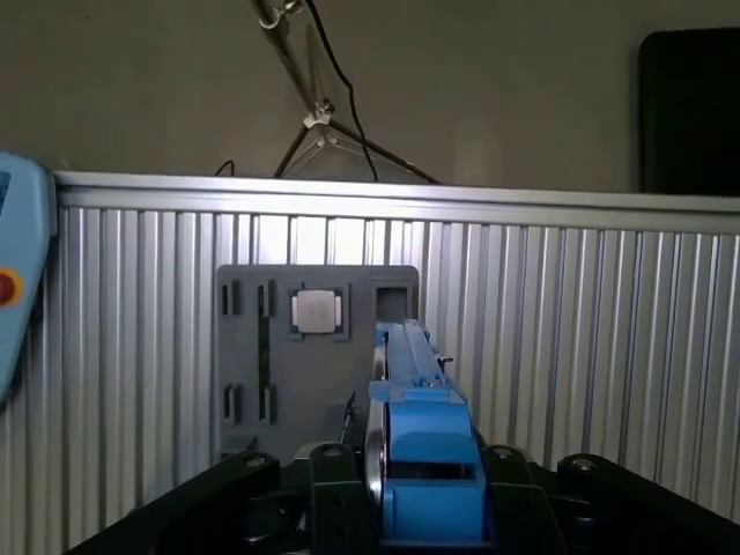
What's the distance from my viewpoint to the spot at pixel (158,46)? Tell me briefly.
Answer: Close to 1244 mm.
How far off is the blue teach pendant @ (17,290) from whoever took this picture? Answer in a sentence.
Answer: The depth is 433 mm.
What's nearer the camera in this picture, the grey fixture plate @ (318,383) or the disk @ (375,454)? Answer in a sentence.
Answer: The disk is the nearer one.
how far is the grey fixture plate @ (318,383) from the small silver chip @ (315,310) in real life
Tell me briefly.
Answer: Straight line: 79 mm.
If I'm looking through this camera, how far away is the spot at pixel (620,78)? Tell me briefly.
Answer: Around 1240 mm.
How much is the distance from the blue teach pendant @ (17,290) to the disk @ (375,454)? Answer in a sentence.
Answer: The distance is about 478 mm.
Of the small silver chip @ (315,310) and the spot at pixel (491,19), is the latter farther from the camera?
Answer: Yep.
